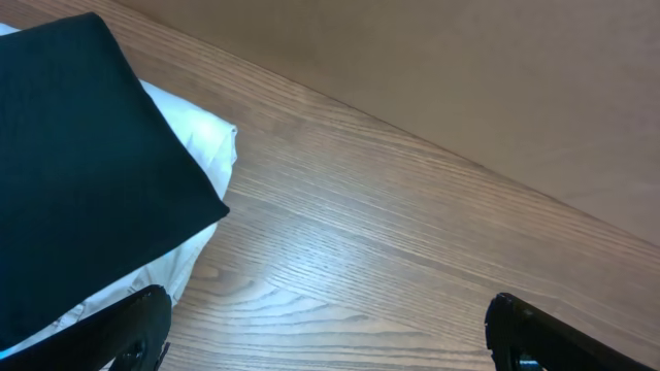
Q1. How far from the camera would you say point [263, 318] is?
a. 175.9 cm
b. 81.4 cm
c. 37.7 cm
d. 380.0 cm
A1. c

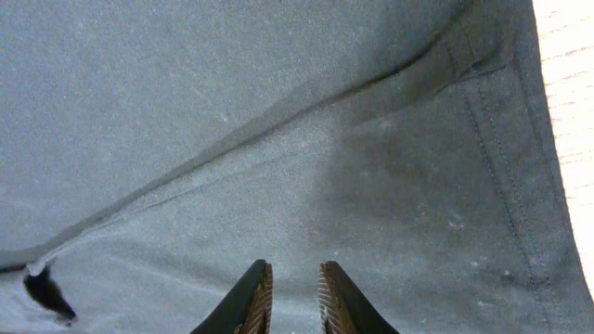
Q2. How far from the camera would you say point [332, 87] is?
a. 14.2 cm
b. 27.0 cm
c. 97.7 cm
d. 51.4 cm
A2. a

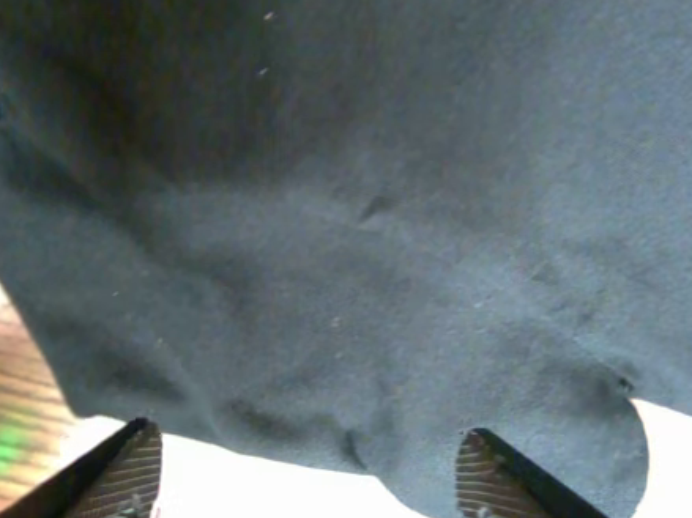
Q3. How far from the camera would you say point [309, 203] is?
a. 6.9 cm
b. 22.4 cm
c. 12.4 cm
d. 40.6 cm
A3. c

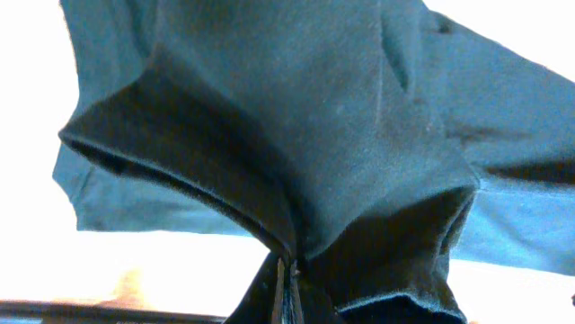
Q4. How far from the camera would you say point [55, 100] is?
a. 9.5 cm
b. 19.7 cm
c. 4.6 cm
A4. b

